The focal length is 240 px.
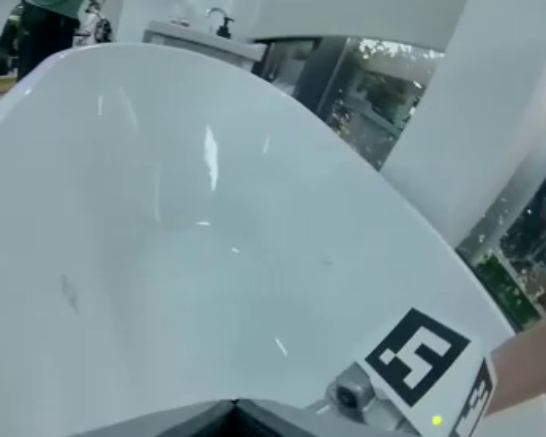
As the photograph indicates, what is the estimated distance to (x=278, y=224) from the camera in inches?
27.52

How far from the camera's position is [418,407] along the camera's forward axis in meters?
0.094

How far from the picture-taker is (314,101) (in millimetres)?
1279

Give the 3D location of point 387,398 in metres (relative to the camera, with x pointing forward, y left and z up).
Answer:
(0.114, -0.076, -0.105)

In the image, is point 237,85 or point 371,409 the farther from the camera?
point 237,85

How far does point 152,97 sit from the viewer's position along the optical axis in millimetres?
699

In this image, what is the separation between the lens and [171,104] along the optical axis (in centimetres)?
73.4

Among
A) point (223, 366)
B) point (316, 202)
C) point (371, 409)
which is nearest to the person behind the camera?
point (371, 409)

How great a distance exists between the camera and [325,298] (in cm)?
53.5

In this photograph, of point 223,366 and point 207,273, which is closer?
point 223,366

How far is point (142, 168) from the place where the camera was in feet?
2.287

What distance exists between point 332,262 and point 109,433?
0.549 meters

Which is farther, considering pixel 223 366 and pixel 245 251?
pixel 245 251

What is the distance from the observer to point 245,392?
0.420 meters

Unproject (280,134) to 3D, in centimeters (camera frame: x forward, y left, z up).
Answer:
(75.9, -2.4, 25.8)

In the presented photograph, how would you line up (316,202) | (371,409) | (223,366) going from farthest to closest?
(316,202) > (223,366) > (371,409)

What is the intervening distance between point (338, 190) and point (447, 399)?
20.99 inches

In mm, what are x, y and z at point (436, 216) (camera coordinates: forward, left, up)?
(469, -338, 19)

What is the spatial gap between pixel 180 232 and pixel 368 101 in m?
1.449

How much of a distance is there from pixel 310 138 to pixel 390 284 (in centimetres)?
45.0

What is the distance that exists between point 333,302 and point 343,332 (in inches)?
2.85

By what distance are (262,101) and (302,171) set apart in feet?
1.002

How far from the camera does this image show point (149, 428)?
53mm
